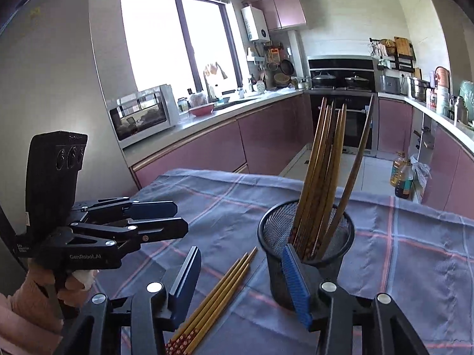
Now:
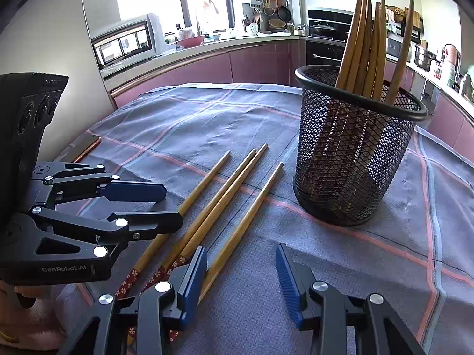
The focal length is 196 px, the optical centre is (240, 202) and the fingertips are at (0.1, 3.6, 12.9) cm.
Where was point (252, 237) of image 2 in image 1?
[237, 317]
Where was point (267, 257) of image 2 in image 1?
[246, 330]
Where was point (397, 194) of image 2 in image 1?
[353, 281]
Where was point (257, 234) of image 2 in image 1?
[241, 316]
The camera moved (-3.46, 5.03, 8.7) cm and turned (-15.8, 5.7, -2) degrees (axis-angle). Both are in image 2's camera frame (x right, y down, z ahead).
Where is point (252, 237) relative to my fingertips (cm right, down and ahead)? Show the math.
Match in image 1: (237, 317)
Lens distortion: large, but it has little effect on this depth
With the camera's turn undone = (237, 317) rotated by (15.8, -5.7, 2) degrees = (216, 253)
Disparity in x = 216 - 252 = -36 px
Pixels from centre = 216 - 240 = -24 px
Depth = (focal length × move right - pixels from centre × move ahead) / disparity = (196 × (-3.46) - (-24) × 8.7) / (-36) = (-678.16 - (-208.8)) / (-36) = -469.36 / (-36) = 13.0 cm
Right of the camera = (x - centre x) × depth / focal length = (252 - 240) × 13.0 / 196 = 0.8 cm
Down from the camera = (y - centre y) × depth / focal length = (237 - 202) × 13.0 / 196 = 2.3 cm
Offset = (right, down, depth) - fingertips = (0.8, 2.3, 13.0) - (0.1, 3.6, 12.9) = (0.7, -1.3, 0.1) cm
Between the fingers? maybe
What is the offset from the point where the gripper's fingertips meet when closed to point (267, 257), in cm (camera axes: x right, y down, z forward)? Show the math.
Match in image 1: (246, 330)
Lens distortion: large, but it has little effect on this depth
With the camera's turn undone = (246, 330) rotated by (15.8, -5.7, 2) degrees = (224, 263)
Disparity in x = 224 - 267 = -43 px
Pixels from centre = 224 - 240 = -16 px
Depth = (focal length × move right - pixels from centre × move ahead) / disparity = (196 × (-3.46) - (-16) × 8.7) / (-43) = (-678.16 - (-139.2)) / (-43) = -538.96 / (-43) = 12.5 cm
Right of the camera = (x - centre x) × depth / focal length = (267 - 240) × 12.5 / 196 = 1.7 cm
Down from the camera = (y - centre y) × depth / focal length = (257 - 202) × 12.5 / 196 = 3.5 cm
Offset = (right, down, depth) - fingertips = (1.7, 3.5, 12.5) - (0.1, 3.6, 12.9) = (1.6, -0.1, -0.4) cm
Between the fingers? yes
